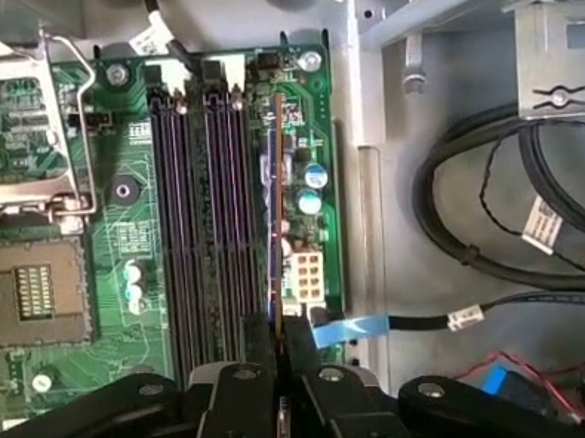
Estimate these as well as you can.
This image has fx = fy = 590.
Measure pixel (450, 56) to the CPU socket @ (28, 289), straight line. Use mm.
189mm
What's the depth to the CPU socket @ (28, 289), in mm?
218mm
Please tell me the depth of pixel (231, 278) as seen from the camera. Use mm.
222mm
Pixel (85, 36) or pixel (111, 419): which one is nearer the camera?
pixel (111, 419)
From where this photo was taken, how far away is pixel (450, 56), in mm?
236mm
